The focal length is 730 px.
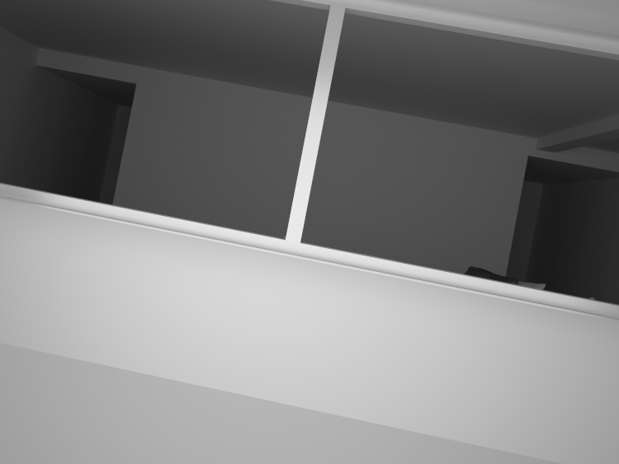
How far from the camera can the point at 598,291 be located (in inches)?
399

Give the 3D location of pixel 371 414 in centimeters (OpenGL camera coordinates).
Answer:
(35, -102, -419)

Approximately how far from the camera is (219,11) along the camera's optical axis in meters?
5.60

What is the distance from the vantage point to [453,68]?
244 inches

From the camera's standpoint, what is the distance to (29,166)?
32.8 ft

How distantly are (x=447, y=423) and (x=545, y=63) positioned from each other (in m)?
2.82

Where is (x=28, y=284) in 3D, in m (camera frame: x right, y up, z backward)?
(-1.64, -0.31, -4.20)

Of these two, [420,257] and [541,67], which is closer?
[541,67]

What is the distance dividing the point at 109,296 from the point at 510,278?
432 cm

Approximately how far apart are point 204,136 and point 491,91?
4.07 meters

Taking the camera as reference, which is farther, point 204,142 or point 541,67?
point 204,142

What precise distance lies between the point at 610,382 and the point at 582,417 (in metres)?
0.25

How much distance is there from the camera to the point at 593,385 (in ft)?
13.7

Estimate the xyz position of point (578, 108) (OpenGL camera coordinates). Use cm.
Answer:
(254, 117, -695)

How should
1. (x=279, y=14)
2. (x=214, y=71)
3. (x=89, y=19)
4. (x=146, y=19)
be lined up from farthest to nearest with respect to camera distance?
(x=214, y=71)
(x=89, y=19)
(x=146, y=19)
(x=279, y=14)

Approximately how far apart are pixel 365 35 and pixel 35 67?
575 centimetres

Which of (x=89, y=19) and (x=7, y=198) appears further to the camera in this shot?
(x=89, y=19)

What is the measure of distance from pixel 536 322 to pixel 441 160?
18.1 ft

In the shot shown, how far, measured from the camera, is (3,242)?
4191 mm

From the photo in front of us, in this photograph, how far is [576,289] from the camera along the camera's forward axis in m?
10.9

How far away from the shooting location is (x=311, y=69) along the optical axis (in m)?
7.44

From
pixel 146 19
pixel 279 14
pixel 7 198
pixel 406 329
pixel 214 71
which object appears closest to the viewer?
pixel 7 198

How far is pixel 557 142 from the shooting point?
8585 millimetres
